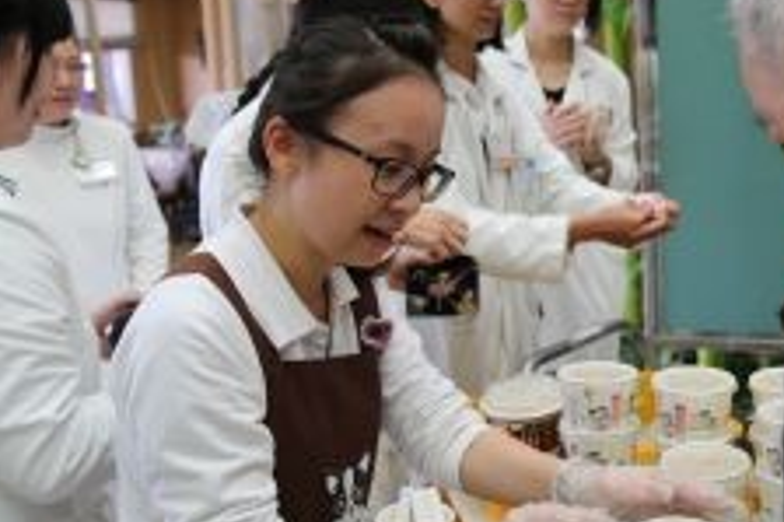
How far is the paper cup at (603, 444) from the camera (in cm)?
156.2
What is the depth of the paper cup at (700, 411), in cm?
160.5
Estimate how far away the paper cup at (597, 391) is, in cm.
157.7
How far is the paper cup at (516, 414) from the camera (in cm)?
169.2
